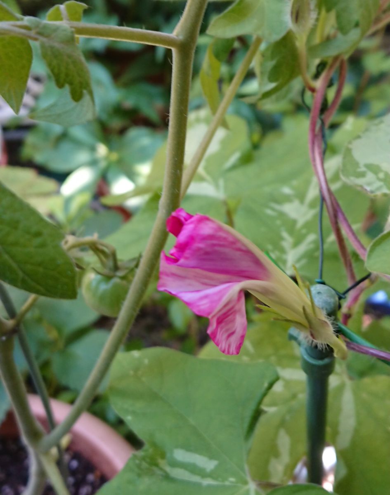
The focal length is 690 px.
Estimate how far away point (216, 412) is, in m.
0.389
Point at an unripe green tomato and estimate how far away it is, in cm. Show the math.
Pixel: (104, 291)
Endpoints: (82, 281), (124, 300)
Span in pixels = √((124 − 82)² + (300 − 281)²) = 46 px
Real span ≈ 2.7 cm
Distance = focal length × real span ÷ span in pixels = 690 × 2.7 ÷ 46 = 40.5 cm
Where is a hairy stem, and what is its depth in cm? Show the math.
Pixel: (99, 32)
Endpoints: (0, 27), (179, 40)
Span in pixels = √((179 − 0)² + (40 − 27)²) = 179 px
Real span ≈ 7.7 cm
Distance = focal length × real span ÷ span in pixels = 690 × 7.7 ÷ 179 = 29.7 cm
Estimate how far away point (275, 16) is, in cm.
31.4
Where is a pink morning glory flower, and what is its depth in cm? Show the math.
Pixel: (227, 278)
Endpoints: (168, 229), (346, 351)
Span in pixels = √((346 − 168)² + (351 − 229)²) = 216 px
Real span ≈ 8.6 cm
Distance = focal length × real span ÷ span in pixels = 690 × 8.6 ÷ 216 = 27.5 cm
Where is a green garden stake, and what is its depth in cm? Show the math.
Pixel: (317, 385)
Endpoints: (313, 482), (322, 285)
Span in pixels = √((322 − 313)² + (482 − 285)²) = 197 px
Real span ≈ 9.8 cm
Distance = focal length × real span ÷ span in pixels = 690 × 9.8 ÷ 197 = 34.3 cm
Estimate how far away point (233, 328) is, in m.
0.275
